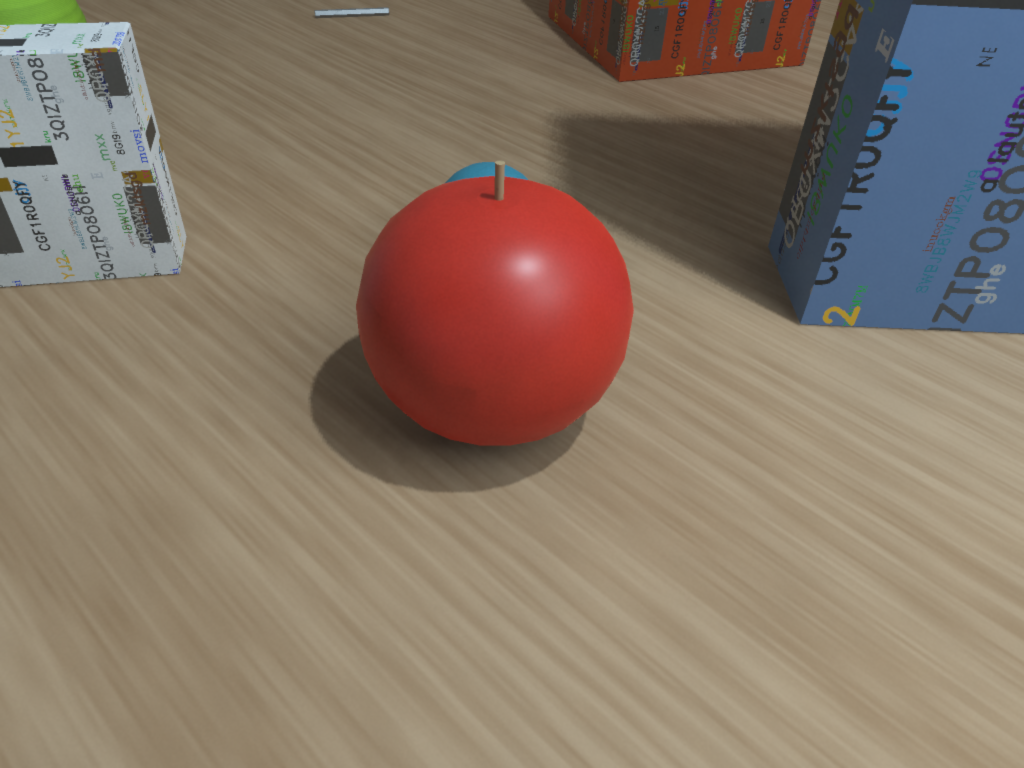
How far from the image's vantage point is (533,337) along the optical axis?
0.20 metres

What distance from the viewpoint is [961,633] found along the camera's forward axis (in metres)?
0.20

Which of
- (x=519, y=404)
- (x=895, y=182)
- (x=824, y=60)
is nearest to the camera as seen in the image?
(x=519, y=404)

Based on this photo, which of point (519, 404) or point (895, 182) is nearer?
point (519, 404)

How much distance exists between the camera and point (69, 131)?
0.876 feet

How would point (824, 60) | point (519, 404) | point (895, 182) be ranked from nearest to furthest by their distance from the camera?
1. point (519, 404)
2. point (895, 182)
3. point (824, 60)

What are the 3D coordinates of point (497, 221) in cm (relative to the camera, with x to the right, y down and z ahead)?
(-0.4, -4.2, 20.6)

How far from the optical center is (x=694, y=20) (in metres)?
0.46

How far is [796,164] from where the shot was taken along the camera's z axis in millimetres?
312

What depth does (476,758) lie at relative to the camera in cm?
17.7

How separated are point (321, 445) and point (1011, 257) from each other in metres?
0.24

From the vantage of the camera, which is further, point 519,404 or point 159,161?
point 159,161

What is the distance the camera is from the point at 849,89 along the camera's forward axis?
10.45 inches

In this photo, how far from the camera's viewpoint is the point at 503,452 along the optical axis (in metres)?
0.25

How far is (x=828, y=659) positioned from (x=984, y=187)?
166 millimetres

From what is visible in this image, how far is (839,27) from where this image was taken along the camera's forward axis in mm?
276

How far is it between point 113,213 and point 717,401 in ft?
0.73

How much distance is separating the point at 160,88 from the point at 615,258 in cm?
33.9

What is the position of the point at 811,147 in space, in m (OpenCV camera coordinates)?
(0.111, -0.087, 0.297)

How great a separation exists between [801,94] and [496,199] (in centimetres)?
33.5

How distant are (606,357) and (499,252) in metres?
0.04

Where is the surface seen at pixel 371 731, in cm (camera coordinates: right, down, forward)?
(-3.2, 7.8, 18.0)
